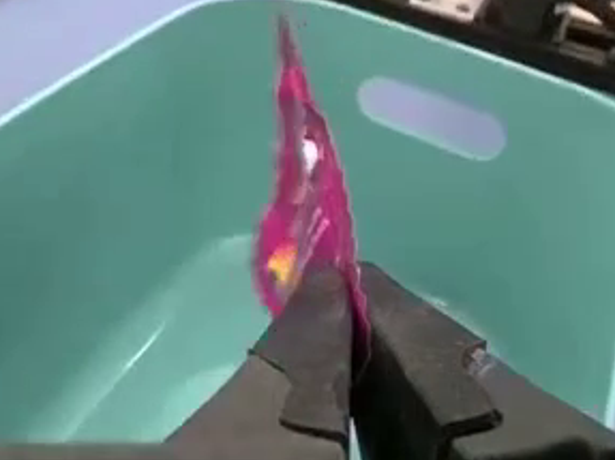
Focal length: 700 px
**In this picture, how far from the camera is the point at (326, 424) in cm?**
6.2 centimeters

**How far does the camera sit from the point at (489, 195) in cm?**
28.1 centimeters

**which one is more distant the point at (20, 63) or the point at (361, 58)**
the point at (20, 63)

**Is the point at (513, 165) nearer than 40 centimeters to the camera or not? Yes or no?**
yes

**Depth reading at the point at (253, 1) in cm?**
26.6 centimeters

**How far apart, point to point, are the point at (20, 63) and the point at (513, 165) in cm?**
31.6 centimeters

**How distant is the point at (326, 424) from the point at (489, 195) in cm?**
23.2 centimeters

